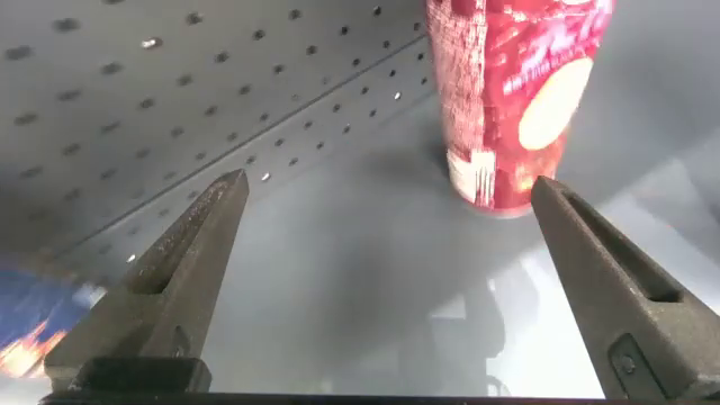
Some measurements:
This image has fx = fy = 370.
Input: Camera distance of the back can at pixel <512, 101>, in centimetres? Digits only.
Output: 15.5
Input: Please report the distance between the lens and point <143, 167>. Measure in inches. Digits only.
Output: 9.1
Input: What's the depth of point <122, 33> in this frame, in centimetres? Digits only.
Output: 17.6
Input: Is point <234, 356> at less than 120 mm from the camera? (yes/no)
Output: no
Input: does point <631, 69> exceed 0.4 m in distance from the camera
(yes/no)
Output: no
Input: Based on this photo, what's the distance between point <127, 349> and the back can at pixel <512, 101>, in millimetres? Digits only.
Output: 155
